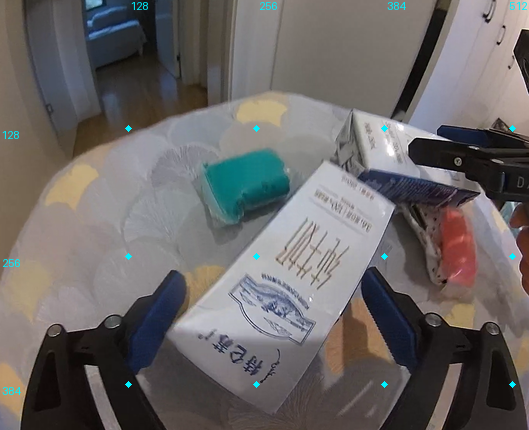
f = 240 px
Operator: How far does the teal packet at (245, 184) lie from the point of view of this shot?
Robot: 14.2 cm.
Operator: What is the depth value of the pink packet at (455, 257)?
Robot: 12.4 cm.
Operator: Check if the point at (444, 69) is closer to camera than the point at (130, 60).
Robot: Yes.
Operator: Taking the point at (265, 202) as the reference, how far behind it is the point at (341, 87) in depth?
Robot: 44.8 cm.
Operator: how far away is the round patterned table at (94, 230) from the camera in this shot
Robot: 13.3 cm.
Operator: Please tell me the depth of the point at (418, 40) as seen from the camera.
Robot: 32.6 cm.
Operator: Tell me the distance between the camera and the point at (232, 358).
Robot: 7.9 cm.
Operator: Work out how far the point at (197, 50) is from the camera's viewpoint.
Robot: 144.8 cm.
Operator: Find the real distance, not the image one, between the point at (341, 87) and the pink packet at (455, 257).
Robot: 63.3 cm.
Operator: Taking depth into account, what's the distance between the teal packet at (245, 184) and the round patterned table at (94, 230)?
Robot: 11.1 cm.
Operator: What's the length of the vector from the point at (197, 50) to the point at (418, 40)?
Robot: 166.2 cm.
